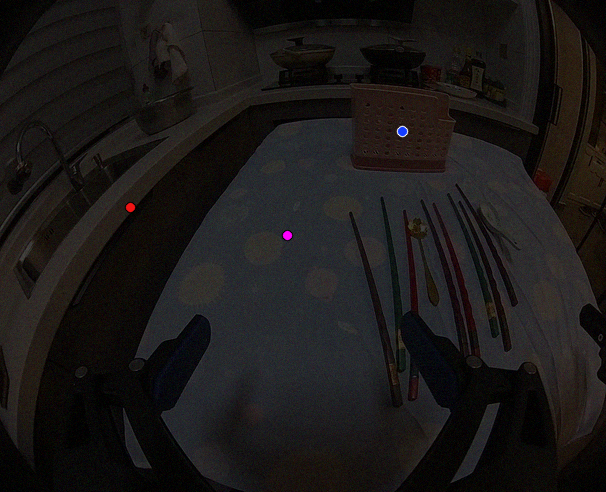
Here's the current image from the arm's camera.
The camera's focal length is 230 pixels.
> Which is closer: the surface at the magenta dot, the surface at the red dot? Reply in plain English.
The surface at the magenta dot is closer to the camera.
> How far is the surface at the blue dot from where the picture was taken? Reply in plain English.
Roughly 12.7 inches.
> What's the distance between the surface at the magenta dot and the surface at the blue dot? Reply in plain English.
About 9.9 inches, straight-line.
